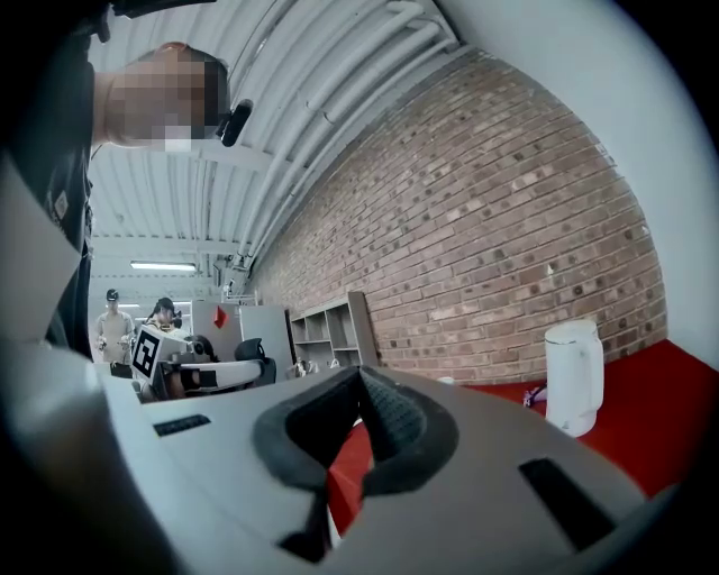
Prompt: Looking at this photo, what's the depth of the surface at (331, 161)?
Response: about 130.0 centimeters

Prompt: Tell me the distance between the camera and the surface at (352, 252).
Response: about 112.7 centimeters

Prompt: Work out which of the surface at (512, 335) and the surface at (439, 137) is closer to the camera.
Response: the surface at (512, 335)

